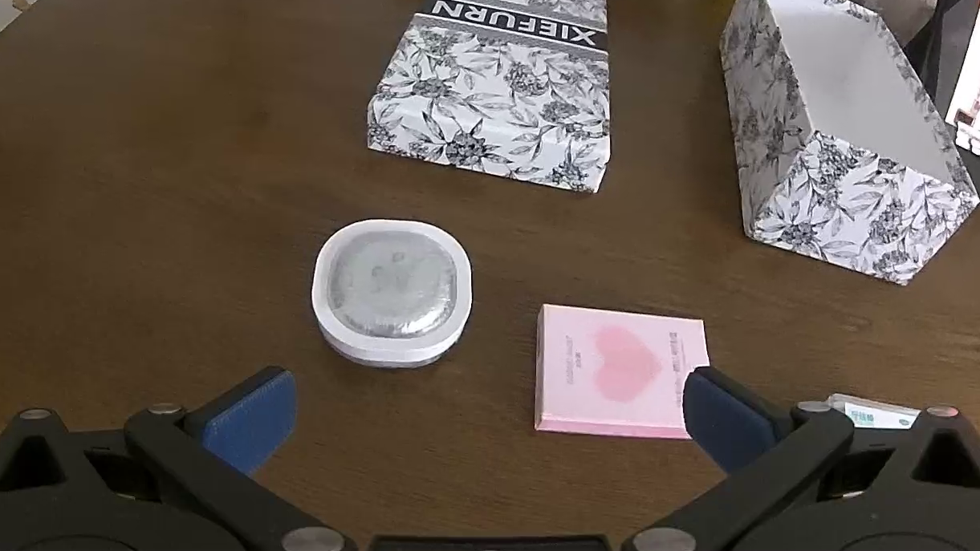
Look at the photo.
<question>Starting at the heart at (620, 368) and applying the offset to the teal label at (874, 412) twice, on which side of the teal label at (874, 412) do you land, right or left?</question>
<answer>Right.</answer>
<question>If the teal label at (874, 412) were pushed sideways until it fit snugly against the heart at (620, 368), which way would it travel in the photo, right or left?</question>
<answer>Left.</answer>
